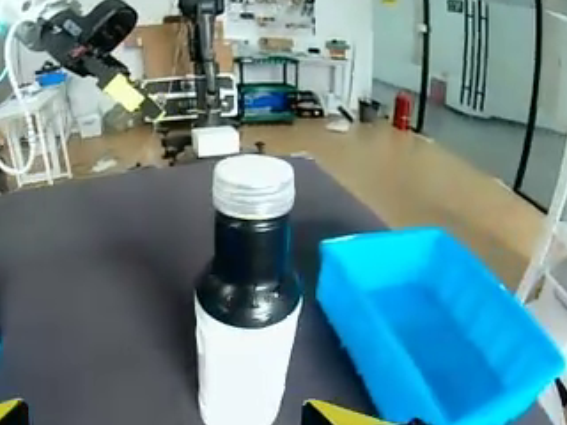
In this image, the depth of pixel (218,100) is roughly 8.4 feet.
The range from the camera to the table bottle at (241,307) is 0.6 feet.
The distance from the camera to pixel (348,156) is 10.6 feet.
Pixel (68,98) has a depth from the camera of 11.6 feet.
